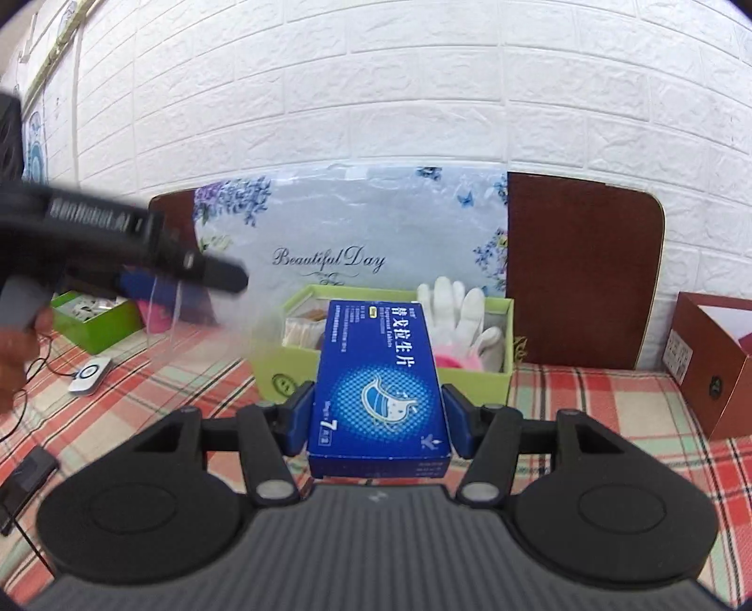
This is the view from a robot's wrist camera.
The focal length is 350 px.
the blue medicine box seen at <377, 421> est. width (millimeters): 46
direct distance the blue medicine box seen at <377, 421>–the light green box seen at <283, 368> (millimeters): 263
